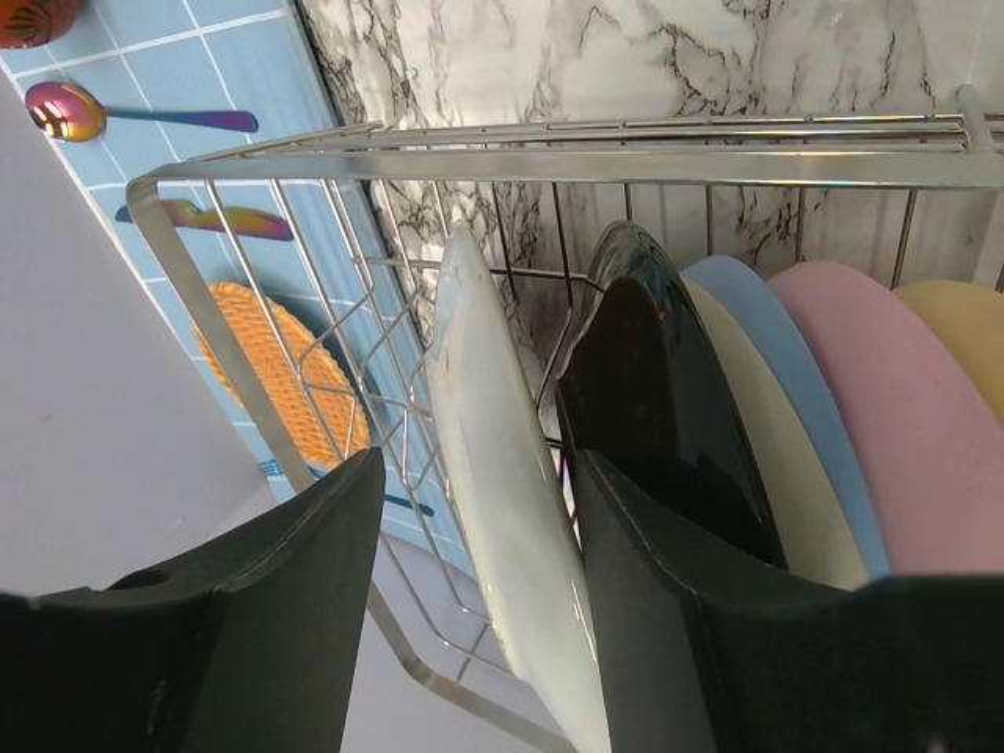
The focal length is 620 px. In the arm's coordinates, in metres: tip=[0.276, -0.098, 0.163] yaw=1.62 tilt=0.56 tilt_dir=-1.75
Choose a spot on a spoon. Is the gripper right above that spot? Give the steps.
Spoon: pixel (65, 110)
Going straight down, the gripper lands at: (486, 453)
Gap right in the image ≈ -0.412 m
Gap up in the image ≈ -0.028 m, after correcting for the viewing angle (in raw pixels, the point is above the landing spot)
Image right, in the arm's axes = (cos(yaw), sin(yaw)) = (cos(1.62), sin(1.62)) = (-0.049, 0.999)
Image up, in the arm's axes = (-sin(yaw), cos(yaw)) = (-0.999, -0.049)
Move = gap right × image right + gap up × image up = -0.412 × (-0.049, 0.999) + (-0.028) × (-0.999, -0.049) = (0.048, -0.410) m
New position = tip + move = (0.276, -0.098) + (0.048, -0.410) = (0.324, -0.508) m
Length of the move = √(0.048² + (-0.410)²) = 0.413 m
Lined up (within 0.02 m)? 0.413 ≥ 0.02, so no
